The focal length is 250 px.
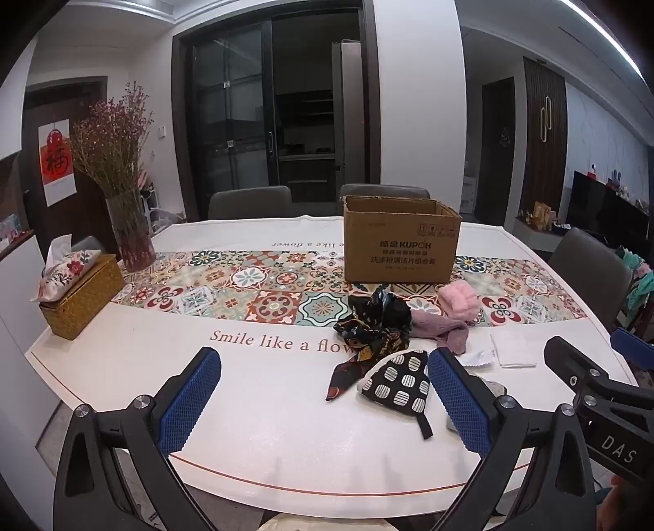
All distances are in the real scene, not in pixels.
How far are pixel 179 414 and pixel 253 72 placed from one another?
2047mm

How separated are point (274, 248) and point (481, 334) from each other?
563mm

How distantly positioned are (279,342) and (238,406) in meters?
0.128

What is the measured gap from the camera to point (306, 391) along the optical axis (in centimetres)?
30.8

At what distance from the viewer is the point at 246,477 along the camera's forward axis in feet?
0.657

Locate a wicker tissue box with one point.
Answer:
(80, 294)

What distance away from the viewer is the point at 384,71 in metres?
1.166

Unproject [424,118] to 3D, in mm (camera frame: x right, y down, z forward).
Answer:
(651, -1033, 1291)

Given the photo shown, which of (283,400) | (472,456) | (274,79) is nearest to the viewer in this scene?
(472,456)

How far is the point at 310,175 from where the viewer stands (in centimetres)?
347.5

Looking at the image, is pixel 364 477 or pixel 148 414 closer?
pixel 148 414

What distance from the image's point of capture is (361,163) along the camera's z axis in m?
1.667

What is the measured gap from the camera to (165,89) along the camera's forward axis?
1290mm

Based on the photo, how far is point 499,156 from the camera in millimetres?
2430

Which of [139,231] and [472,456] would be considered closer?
[472,456]

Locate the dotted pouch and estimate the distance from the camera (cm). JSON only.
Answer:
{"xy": [399, 382], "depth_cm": 27.9}

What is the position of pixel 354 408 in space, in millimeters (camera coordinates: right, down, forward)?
(37, 163, 282)

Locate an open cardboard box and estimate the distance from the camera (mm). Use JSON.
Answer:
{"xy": [399, 245], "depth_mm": 469}

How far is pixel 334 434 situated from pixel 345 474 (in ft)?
0.172

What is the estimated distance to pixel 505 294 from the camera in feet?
1.519
